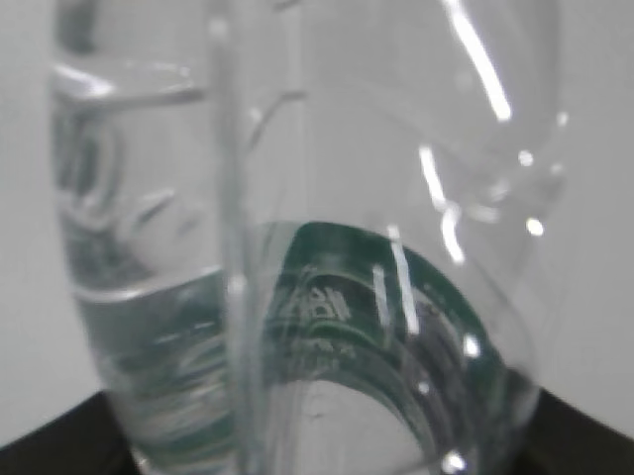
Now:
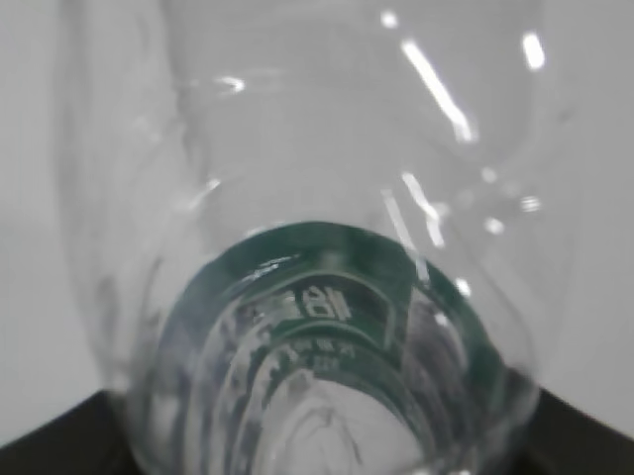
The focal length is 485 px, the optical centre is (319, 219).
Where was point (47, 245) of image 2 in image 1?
[22, 129]
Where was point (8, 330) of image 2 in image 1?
out of view
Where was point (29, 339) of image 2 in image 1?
out of view
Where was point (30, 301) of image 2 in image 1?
out of view
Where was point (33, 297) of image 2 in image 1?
out of view
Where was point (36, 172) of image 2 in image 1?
[40, 52]
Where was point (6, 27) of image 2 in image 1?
out of view
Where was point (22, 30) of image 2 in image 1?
out of view
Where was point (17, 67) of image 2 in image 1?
out of view
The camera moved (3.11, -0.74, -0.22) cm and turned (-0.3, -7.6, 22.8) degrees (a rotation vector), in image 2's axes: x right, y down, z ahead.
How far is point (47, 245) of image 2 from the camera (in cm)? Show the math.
Same point in image 1: (22, 129)
Lens distortion: small
Corrected for the turn = (22, 129) rotated by (0.3, 7.6, -22.8) degrees = (92, 234)
Disparity in x = 92 − 47 = 45 px
Pixels from centre = 92 − 319 = -227 px
Depth = (focal length × move right − pixels from centre × move ahead) ÷ disparity = (485 × 3.11 − (-227) × (-0.22)) ÷ 45 = (1508.35 − 49.94) ÷ 45 = 1458.41 ÷ 45 = 32.4 cm
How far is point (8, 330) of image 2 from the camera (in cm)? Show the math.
Same point in image 1: out of view, so can't triangulate
Depth by eye ≈ 26.8 cm
